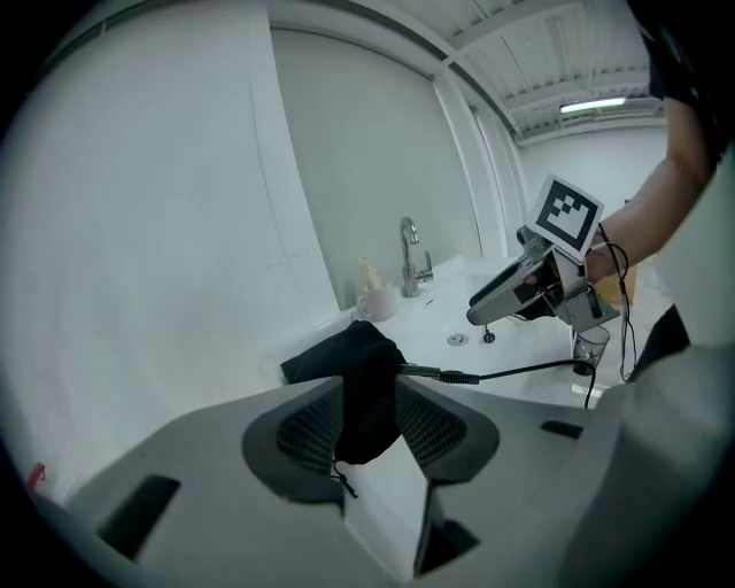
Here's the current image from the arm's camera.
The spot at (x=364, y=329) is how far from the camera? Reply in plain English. The spot at (x=364, y=329) lies at roughly 41.0 centimeters from the camera.
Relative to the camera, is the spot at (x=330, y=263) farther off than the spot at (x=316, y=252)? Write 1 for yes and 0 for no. 1
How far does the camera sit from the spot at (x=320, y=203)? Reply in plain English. The spot at (x=320, y=203) has a depth from the camera of 59.1 centimeters.
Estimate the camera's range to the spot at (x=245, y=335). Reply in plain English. The range from the camera to the spot at (x=245, y=335) is 35.7 centimeters.
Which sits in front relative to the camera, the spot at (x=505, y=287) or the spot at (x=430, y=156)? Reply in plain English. In this photo, of the spot at (x=505, y=287) and the spot at (x=430, y=156), the one closer to the camera is the spot at (x=505, y=287).
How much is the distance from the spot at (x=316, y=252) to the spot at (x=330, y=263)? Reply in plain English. The 3D distance between the spot at (x=316, y=252) and the spot at (x=330, y=263) comes to 17.4 centimeters.
